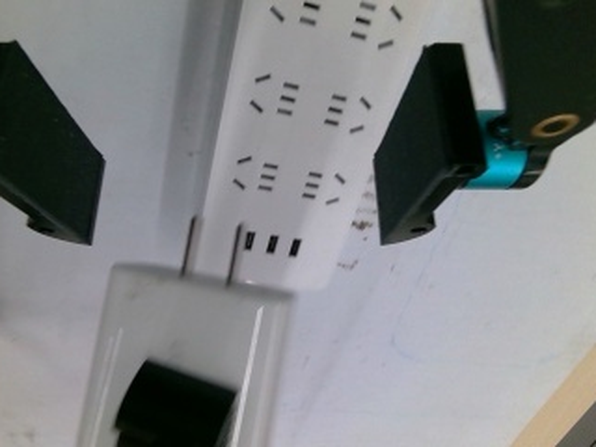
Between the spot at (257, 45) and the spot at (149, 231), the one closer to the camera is the spot at (257, 45).
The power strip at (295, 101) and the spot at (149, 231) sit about 0.125 m from each other.
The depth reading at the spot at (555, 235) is 0.311 m.
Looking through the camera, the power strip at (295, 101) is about 0.201 m away.
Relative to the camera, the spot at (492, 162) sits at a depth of 0.080 m.
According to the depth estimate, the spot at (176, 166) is 0.235 m from the camera.
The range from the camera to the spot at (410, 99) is 0.086 m.
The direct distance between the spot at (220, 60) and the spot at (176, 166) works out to 0.066 m.
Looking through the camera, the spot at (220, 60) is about 0.211 m away.
